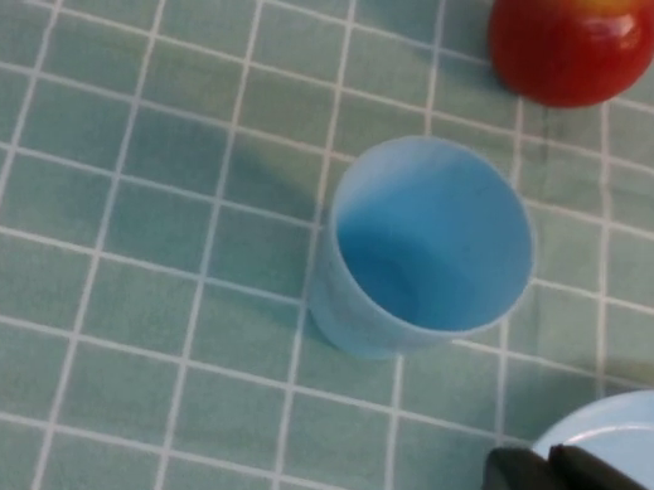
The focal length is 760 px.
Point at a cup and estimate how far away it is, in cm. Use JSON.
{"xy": [420, 246], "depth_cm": 36.5}
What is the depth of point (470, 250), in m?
0.343
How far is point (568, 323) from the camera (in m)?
0.397
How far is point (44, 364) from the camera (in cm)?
35.1
